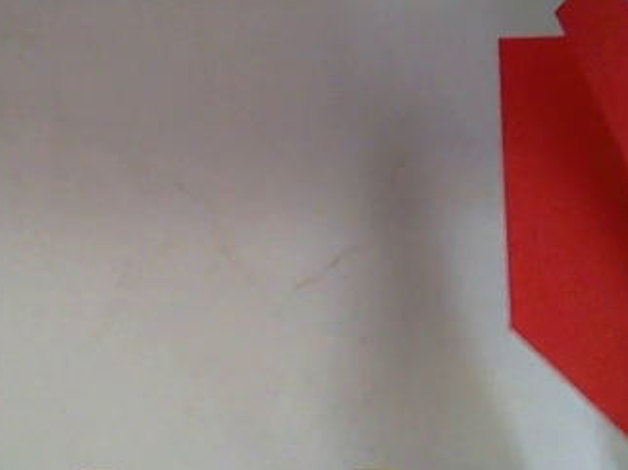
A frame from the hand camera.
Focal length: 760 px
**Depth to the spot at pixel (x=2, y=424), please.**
7.2 inches

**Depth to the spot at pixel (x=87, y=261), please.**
8.0 inches

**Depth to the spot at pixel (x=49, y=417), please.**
7.6 inches

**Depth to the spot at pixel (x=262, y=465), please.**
10.1 inches

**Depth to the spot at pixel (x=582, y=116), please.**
10.5 inches

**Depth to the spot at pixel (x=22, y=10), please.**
7.4 inches

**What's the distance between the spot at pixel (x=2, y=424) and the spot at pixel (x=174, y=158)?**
3.6 inches

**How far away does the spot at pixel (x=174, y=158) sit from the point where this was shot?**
8.9 inches

